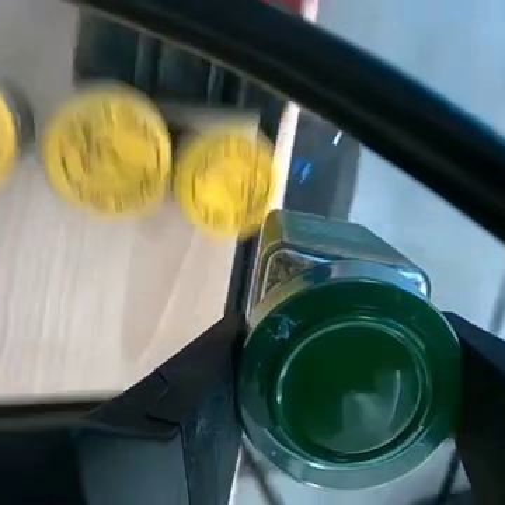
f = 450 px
Question: Measure the sideways offset of the yellow-lidded jar @ column 105, row 145 from the jaws. Measure in mm.
Answer: Left 86 millimeters.

Question: how much further forward from fingertips to the yellow-lidded jar @ column 105, row 145
Measure in mm.
Answer: 84 millimeters.

Question: Give me the depth of the green-lidded jar @ column 349, row 371. Measure in mm.
Answer: 86 millimeters.

